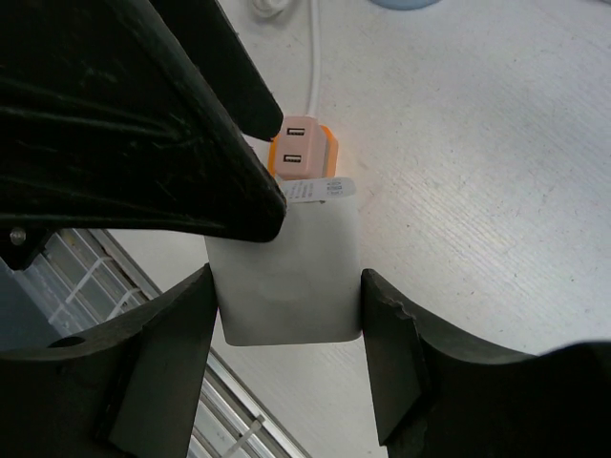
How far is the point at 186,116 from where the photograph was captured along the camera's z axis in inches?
3.12

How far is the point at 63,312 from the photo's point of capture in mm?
380

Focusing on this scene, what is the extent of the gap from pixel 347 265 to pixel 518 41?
26.7 cm

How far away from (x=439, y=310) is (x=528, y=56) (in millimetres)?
205

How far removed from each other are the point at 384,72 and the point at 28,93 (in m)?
0.284

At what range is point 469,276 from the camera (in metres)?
0.288

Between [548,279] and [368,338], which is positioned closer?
[368,338]

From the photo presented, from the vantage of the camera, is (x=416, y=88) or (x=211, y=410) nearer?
(x=416, y=88)

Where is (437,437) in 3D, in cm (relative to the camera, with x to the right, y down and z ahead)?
(2.4, 3.7, 6.8)

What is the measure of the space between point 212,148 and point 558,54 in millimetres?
307

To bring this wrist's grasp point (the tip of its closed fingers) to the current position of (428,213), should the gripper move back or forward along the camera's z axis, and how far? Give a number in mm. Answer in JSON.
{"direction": "forward", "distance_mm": 147}

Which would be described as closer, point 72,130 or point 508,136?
point 72,130

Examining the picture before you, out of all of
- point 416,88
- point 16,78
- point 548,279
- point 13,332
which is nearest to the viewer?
point 16,78

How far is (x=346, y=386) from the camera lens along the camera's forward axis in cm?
30.9

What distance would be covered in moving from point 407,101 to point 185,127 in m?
0.260

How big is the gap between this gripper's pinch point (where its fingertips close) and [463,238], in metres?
0.191

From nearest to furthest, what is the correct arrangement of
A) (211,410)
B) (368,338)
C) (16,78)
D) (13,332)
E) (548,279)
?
1. (16,78)
2. (368,338)
3. (548,279)
4. (211,410)
5. (13,332)

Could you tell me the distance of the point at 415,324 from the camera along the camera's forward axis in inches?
3.52

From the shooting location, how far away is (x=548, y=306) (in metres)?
0.274

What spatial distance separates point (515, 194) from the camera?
0.281 meters

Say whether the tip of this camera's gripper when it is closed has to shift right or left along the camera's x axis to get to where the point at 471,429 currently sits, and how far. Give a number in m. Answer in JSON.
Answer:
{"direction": "right", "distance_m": 0.032}

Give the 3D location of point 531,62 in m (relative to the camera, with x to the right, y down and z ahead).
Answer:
(0.171, -0.131, 0.280)

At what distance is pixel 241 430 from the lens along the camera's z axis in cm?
33.4

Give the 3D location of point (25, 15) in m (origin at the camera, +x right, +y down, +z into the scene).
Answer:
(-0.049, -0.038, 0.065)

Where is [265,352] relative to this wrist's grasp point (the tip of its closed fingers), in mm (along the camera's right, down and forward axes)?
(-29, 86, 177)

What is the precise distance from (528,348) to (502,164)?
0.140 metres

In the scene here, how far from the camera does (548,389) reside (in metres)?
0.039
